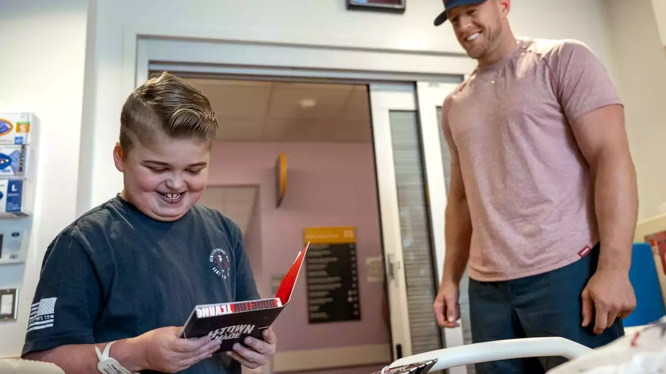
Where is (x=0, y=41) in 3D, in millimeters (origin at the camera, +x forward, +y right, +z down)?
(1581, -1053, -461)

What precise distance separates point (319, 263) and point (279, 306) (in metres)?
3.01

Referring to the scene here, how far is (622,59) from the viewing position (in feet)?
7.21

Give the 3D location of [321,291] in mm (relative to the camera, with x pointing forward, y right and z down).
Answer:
(3668, -82, 767)

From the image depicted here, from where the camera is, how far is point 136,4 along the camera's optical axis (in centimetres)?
184

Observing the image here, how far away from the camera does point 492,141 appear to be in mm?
1294

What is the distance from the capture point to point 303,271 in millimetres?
3721

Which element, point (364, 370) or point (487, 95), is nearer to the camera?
point (487, 95)

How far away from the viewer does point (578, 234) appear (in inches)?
43.8

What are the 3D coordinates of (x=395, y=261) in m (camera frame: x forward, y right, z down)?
(1.96, 0.25, 0.29)

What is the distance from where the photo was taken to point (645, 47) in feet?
6.79

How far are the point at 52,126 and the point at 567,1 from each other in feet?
7.14

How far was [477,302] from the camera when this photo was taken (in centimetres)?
127

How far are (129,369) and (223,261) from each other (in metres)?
0.29

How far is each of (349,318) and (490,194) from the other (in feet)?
8.50

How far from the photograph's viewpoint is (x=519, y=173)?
1.22 meters

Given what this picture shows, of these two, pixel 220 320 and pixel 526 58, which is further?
pixel 526 58

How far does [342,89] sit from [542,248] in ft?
7.25

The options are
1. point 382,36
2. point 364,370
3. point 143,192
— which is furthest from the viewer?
point 364,370

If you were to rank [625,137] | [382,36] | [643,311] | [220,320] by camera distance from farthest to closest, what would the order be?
[382,36]
[643,311]
[625,137]
[220,320]

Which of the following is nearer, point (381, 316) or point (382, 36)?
point (382, 36)

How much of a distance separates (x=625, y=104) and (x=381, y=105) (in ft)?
3.51

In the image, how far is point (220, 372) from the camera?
0.88 metres
